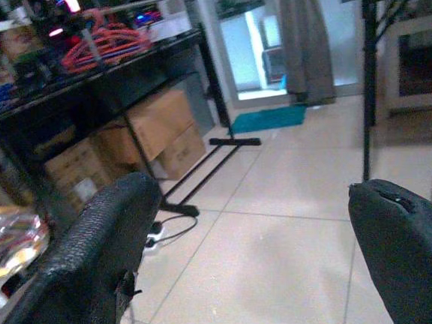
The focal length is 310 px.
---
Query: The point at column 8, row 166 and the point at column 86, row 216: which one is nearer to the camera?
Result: The point at column 86, row 216
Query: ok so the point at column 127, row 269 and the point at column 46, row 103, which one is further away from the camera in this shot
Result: The point at column 46, row 103
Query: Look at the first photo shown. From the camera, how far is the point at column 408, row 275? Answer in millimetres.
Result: Roughly 68 mm
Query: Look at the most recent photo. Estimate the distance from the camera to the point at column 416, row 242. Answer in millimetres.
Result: Roughly 66 mm
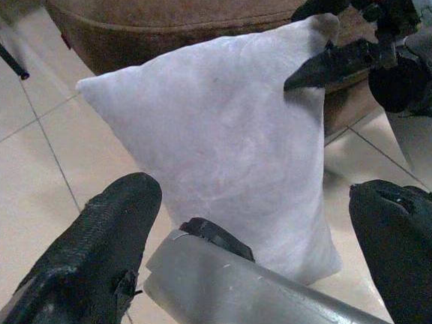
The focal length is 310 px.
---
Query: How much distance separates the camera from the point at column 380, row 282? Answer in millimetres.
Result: Roughly 83 mm
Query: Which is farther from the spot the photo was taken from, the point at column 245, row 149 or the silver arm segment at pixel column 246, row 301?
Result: The point at column 245, row 149
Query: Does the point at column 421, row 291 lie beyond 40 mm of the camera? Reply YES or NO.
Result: YES
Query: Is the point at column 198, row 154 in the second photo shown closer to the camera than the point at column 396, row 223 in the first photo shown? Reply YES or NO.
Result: NO
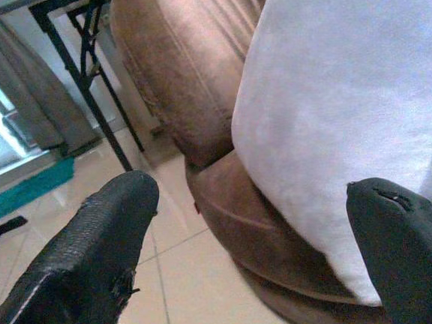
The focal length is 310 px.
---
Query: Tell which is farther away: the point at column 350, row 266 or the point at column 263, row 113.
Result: The point at column 263, row 113
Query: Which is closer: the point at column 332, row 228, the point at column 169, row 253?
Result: The point at column 332, row 228
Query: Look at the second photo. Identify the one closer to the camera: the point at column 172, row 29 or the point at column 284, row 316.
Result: The point at column 284, row 316
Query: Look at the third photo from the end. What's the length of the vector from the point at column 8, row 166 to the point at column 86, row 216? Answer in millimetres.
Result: Roughly 1114 mm
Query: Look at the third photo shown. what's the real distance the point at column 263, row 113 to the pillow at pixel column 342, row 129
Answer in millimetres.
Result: Roughly 87 mm
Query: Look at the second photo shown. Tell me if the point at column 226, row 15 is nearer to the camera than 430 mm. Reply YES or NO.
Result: YES
